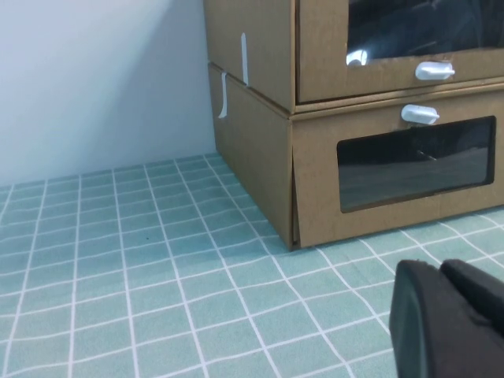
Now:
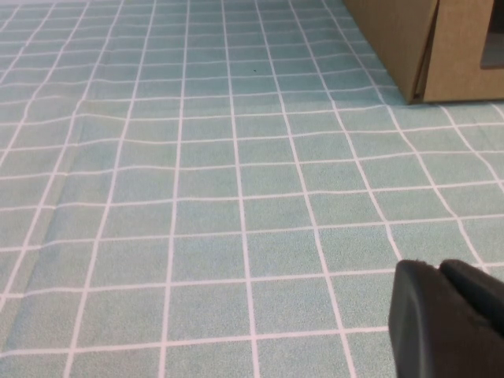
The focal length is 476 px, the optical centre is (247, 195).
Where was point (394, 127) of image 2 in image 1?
[280, 276]
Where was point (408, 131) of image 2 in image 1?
[292, 278]
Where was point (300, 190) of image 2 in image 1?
[198, 361]
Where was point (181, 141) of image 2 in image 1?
[74, 329]
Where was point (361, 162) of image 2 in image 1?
[254, 319]
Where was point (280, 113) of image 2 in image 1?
[174, 279]
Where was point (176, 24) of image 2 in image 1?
[68, 202]
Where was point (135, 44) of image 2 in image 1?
[25, 230]
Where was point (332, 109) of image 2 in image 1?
[223, 267]
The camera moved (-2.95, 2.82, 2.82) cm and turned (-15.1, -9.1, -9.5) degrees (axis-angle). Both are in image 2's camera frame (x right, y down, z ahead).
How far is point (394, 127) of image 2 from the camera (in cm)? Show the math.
In image 1: (280, 276)
Lens distortion: small
With the camera's turn undone = (280, 276) rotated by (15.1, 9.1, 9.5) degrees = (353, 161)
Parallax in x = 353 − 394 = -41 px
Pixels from centre = 353 − 247 = 106 px
Depth = (focal length × move right − pixels from centre × move ahead) / parallax = (476 × (-2.95) − 106 × 2.82) / (-41) = (-1404.2 − 298.92) / (-41) = -1703.12 / (-41) = 41.5 cm
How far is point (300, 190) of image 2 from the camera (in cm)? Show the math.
In image 1: (198, 361)
Lens distortion: small
With the camera's turn undone = (198, 361) rotated by (15.1, 9.1, 9.5) degrees = (259, 225)
Parallax in x = 259 − 300 = -41 px
Pixels from centre = 259 − 247 = 12 px
Depth = (focal length × move right − pixels from centre × move ahead) / parallax = (476 × (-2.95) − 12 × 2.82) / (-41) = (-1404.2 − 33.84) / (-41) = -1438.04 / (-41) = 35.1 cm
